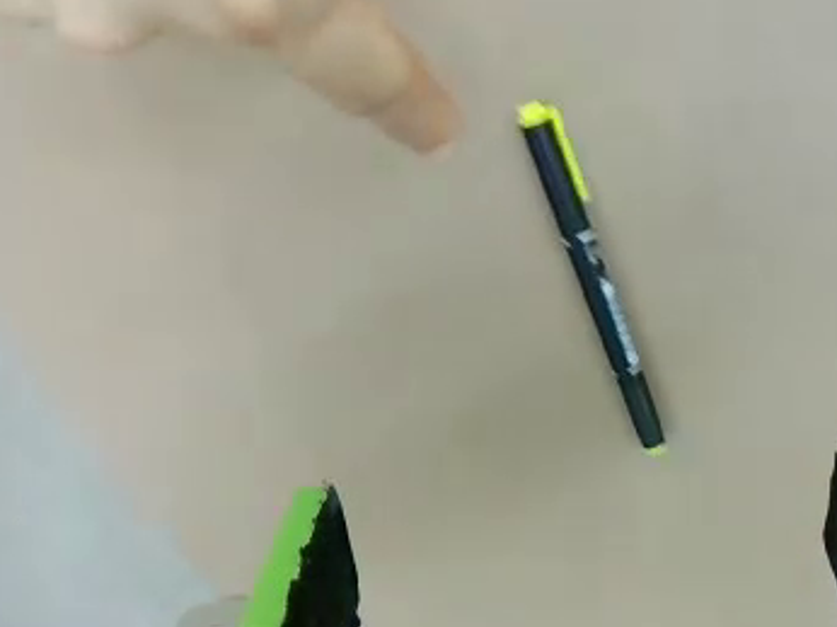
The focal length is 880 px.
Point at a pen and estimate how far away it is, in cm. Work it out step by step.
Position in the image: (550, 144)
Opposite edges: (533, 103), (662, 448)
Span in pixels = √((662 − 533)² + (448 − 103)²) = 368 px
Physical span ≈ 13.4 cm
Distance = focal length × physical span / span in pixels = 880 × 13.4 / 368 = 32.0 cm
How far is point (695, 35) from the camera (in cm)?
29.1
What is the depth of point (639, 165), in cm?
30.2
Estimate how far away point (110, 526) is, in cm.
139.1
